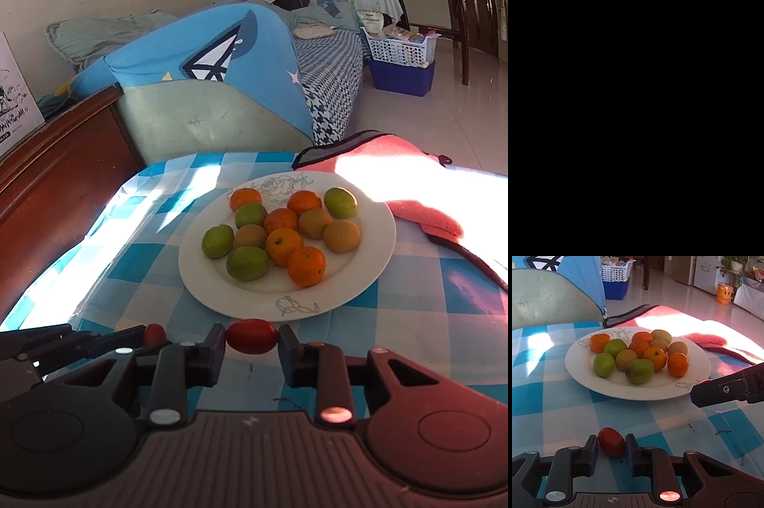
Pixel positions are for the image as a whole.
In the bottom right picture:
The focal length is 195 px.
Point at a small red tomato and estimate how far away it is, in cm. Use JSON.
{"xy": [612, 442], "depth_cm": 14.5}
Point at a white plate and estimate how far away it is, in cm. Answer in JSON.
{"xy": [581, 379], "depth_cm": 22.4}
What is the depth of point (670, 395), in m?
0.200
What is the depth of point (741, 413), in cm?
19.8
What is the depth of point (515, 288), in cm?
32.5
